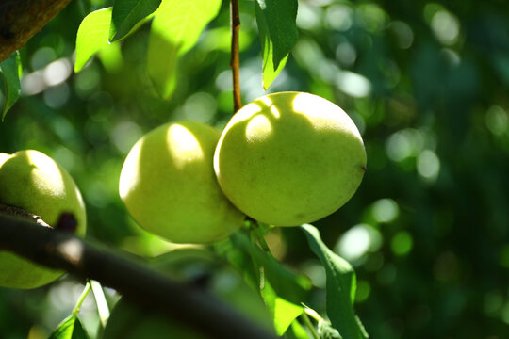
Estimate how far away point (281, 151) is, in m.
0.628
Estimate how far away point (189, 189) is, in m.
0.652
